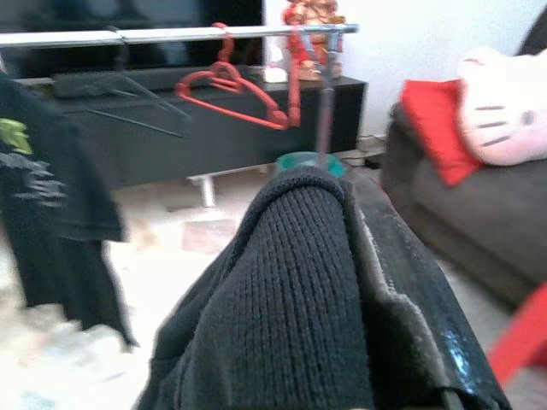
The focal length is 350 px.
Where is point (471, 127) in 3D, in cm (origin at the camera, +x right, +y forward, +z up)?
(57.5, 100.6, 21.4)

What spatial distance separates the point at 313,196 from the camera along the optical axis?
0.070m

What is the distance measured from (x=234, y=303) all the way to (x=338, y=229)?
23mm

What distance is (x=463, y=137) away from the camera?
104.1 centimetres

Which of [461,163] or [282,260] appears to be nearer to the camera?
[282,260]

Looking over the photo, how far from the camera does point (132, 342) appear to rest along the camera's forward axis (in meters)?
0.943

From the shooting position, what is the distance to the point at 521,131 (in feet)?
3.196

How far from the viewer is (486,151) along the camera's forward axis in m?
1.005

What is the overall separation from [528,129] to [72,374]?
141.2cm

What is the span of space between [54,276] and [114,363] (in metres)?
0.286

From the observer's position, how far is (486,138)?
0.993 m

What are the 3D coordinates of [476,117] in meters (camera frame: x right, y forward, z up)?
(0.585, 0.997, 0.242)

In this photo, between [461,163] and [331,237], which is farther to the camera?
[461,163]

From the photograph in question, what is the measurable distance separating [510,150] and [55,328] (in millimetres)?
1427

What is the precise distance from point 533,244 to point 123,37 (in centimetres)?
109.8

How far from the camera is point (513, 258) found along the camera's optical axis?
966 millimetres

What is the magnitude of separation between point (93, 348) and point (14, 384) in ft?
0.605

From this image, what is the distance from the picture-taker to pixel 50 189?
0.681m

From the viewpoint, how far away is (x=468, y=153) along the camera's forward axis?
105.1cm

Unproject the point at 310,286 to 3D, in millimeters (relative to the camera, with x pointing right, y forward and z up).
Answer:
(6, 57, -14)

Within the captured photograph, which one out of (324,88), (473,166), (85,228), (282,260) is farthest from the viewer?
(473,166)

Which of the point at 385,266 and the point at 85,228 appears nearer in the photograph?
the point at 385,266

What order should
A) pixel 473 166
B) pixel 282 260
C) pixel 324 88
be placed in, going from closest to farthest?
pixel 282 260
pixel 324 88
pixel 473 166
